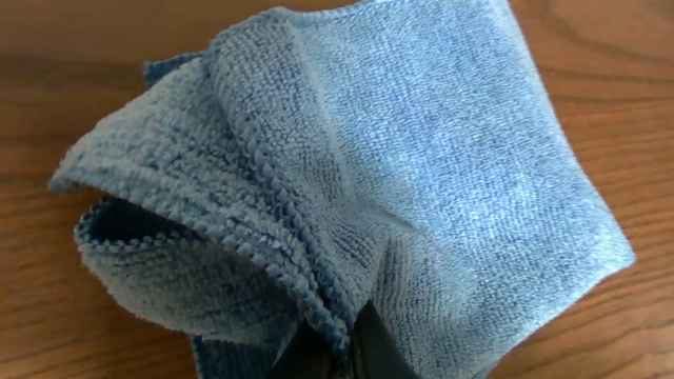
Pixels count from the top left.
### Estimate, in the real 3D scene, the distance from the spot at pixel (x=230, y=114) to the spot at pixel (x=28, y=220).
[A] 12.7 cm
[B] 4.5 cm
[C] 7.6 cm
[C]

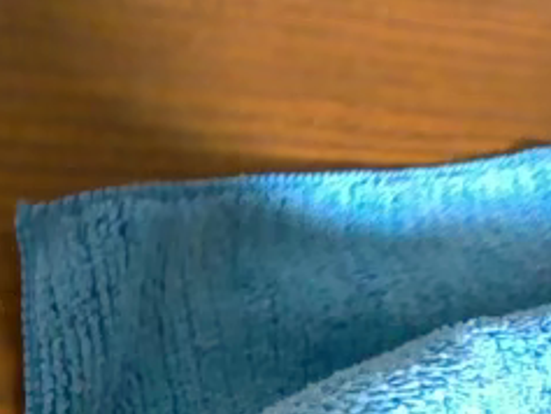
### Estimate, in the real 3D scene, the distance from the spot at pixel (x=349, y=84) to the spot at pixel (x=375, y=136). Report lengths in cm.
1.6 cm

